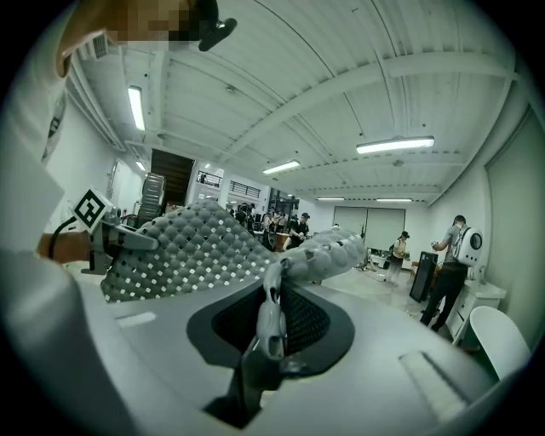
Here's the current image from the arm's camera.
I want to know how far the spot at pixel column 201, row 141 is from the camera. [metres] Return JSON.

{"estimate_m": 2.534}

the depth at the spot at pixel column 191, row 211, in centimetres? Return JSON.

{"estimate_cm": 29.2}

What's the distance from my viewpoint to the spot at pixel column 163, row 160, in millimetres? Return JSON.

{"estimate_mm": 2824}

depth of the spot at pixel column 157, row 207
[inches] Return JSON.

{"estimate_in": 102.4}

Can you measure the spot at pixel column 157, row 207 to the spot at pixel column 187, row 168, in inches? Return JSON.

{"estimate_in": 59.6}

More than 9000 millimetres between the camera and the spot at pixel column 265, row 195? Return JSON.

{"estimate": false}

